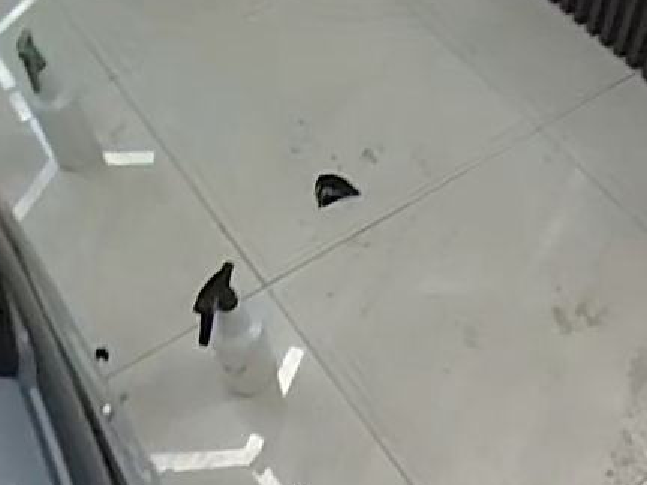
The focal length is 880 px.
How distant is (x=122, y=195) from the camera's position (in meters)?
1.666

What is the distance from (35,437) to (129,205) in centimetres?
128.3

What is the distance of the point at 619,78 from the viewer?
1.643 meters

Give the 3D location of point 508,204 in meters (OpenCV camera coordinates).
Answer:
(0.340, -0.070, 1.602)

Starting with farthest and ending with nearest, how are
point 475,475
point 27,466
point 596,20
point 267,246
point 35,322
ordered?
point 596,20 > point 267,246 > point 475,475 > point 35,322 > point 27,466

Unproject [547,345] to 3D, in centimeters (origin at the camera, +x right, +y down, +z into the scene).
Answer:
(35.3, 16.2, 137.2)

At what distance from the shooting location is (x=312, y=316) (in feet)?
4.657

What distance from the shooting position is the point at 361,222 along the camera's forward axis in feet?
5.095

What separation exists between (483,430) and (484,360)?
11.3 cm

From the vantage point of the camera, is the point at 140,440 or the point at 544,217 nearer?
the point at 140,440

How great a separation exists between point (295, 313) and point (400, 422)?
0.803 feet

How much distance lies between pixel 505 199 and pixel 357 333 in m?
0.403

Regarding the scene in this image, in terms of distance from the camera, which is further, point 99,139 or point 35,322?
point 99,139

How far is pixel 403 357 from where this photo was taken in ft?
4.546

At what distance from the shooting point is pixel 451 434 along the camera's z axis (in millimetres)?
1312

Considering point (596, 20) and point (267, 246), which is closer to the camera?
point (267, 246)

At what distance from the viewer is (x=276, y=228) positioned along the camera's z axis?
5.150 feet

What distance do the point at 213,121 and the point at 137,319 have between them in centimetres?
40.6

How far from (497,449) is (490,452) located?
1.3 cm

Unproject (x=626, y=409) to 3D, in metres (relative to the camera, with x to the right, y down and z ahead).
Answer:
(0.457, 0.252, 1.309)

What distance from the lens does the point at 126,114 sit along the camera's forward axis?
1703 millimetres

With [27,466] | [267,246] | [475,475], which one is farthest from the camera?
[267,246]

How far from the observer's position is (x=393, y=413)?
1.331m
